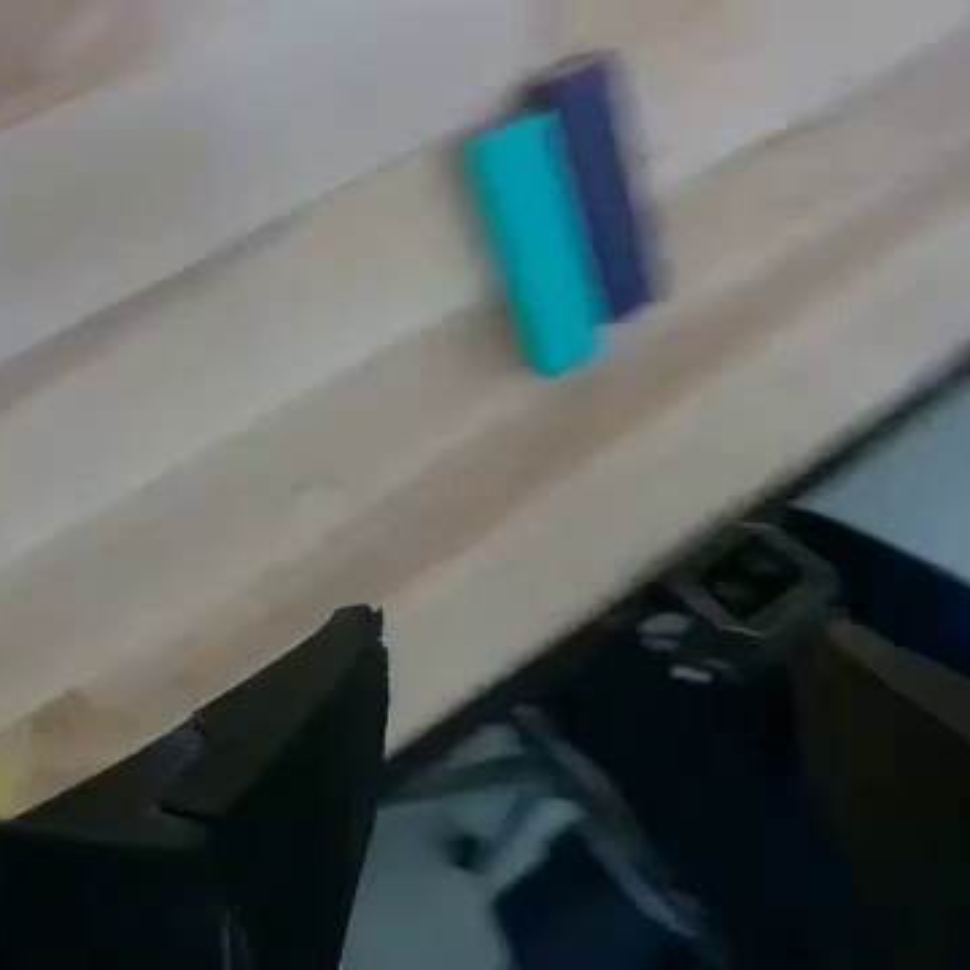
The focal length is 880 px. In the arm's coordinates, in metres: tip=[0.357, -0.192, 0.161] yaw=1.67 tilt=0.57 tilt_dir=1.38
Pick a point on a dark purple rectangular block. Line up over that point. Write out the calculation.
Dark purple rectangular block: at (575, 92)
Going straight down, the gripper lands at: (235, 311)
Error right in the picture ≈ 0.096 m
Error up in the picture ≈ 0.051 m
Picture right, in the arm's axes = (cos(yaw), sin(yaw)) = (cos(1.67), sin(1.67)) = (-0.099, 0.995)
Picture up, in the arm's axes = (-sin(yaw), cos(yaw)) = (-0.995, -0.099)
Move = error right * picture right + error up * picture up = 0.096 * (-0.099, 0.995) + 0.051 * (-0.995, -0.099) = (-0.060, 0.090) m
New position = tip + move = (0.357, -0.192) + (-0.060, 0.090) = (0.297, -0.102) m
Distance to move = sqrt((-0.060)^2 + 0.090^2) = 0.108 m
Lined up before moving (within 0.02 m)? 0.108 >= 0.02, so no
